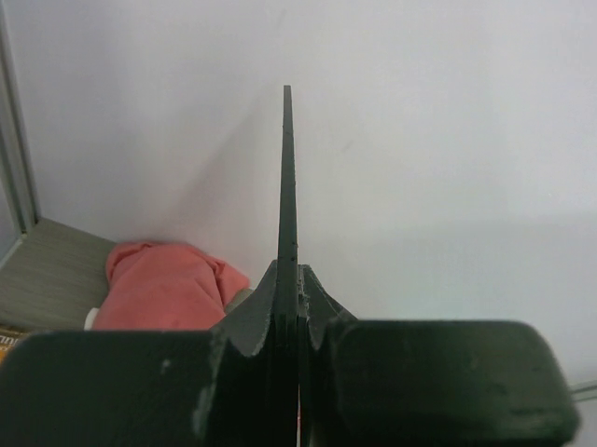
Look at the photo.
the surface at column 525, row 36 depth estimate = 32.9 cm
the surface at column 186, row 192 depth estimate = 53.3 cm
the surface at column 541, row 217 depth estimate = 47.9 cm
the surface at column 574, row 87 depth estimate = 35.6 cm
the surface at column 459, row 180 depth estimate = 45.1 cm
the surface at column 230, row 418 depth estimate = 4.4 cm
